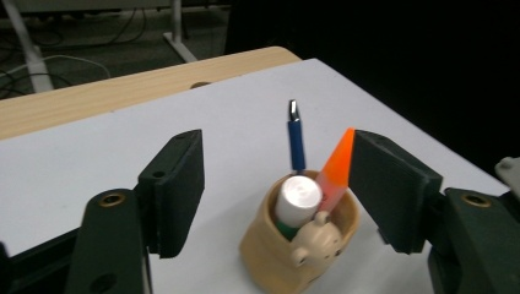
Operator: How wide should I open the fingers to get around the white ribbed cap located at (298,200)?
Robot: It's about 2.5 cm across.
Operator: I'd like the distance from the camera to the tan pen holder located at (283,277).
Robot: It's roughly 19.3 cm from the lens.
Operator: distance from camera to the orange marker located at (332,175)?
Robot: Close to 19.7 cm.
Operator: Could you work out the distance between the orange marker located at (332,175) and the tan pen holder located at (283,277)?
Robot: About 8.3 cm, straight-line.
Operator: Which would the camera see as farther away: the white ribbed cap located at (298,200) or the blue pen located at (294,121)?
Robot: the blue pen
